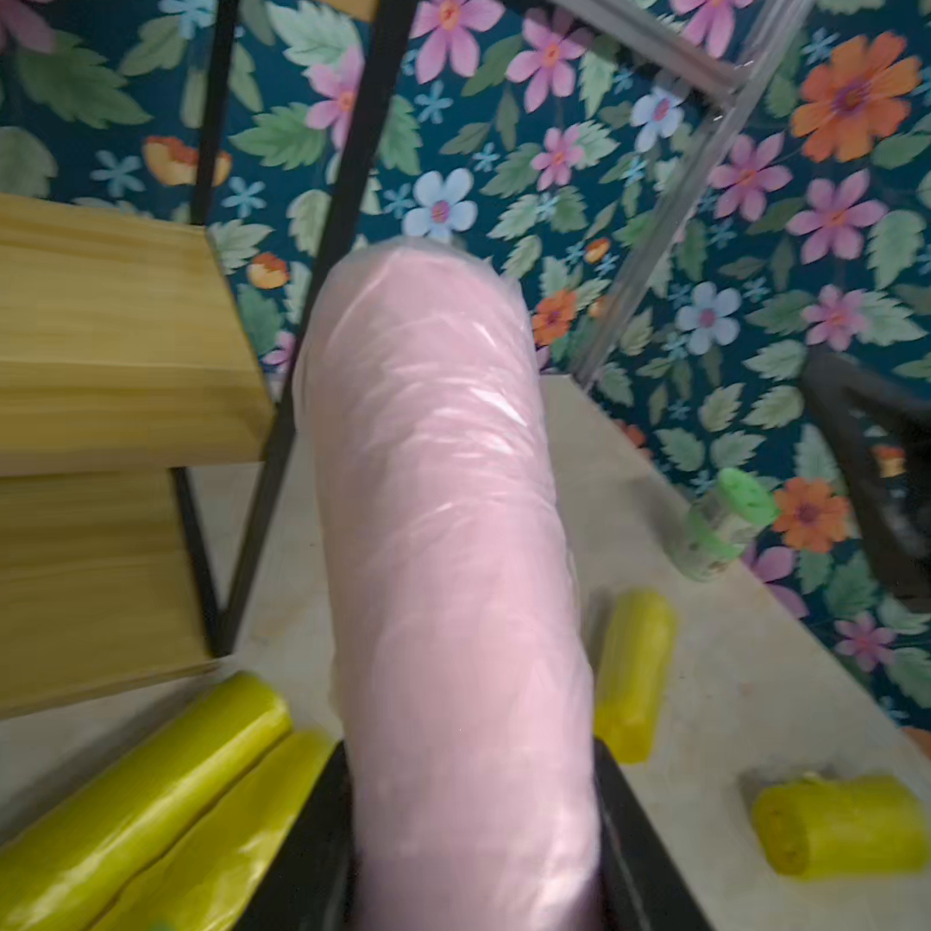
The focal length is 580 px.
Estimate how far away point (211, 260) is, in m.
0.358
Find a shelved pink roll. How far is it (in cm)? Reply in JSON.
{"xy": [463, 678], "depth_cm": 7.4}
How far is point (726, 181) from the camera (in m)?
0.760
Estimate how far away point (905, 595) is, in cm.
18.4
